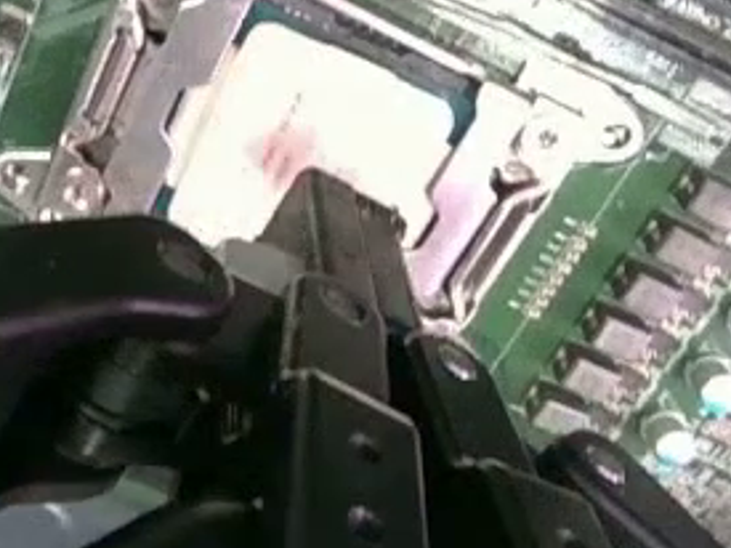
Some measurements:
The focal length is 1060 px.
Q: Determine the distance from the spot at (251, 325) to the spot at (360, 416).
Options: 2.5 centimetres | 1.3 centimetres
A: 2.5 centimetres
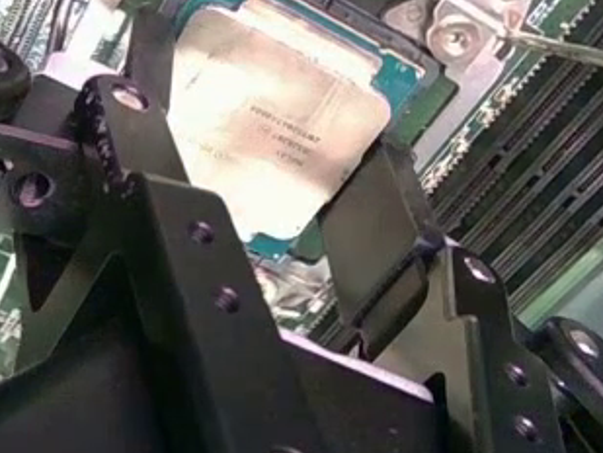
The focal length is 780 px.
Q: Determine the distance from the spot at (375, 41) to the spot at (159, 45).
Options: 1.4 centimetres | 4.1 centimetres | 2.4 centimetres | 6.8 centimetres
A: 4.1 centimetres
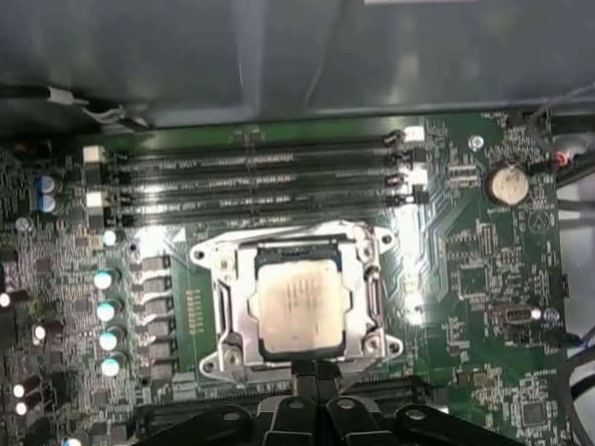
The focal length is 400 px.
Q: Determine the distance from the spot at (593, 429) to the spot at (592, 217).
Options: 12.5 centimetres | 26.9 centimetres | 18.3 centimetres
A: 12.5 centimetres
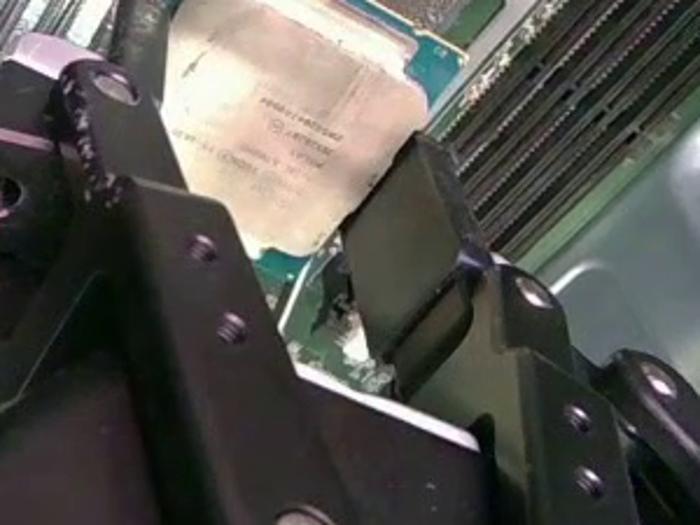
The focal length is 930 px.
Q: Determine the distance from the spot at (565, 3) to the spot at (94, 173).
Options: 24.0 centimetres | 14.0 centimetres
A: 14.0 centimetres
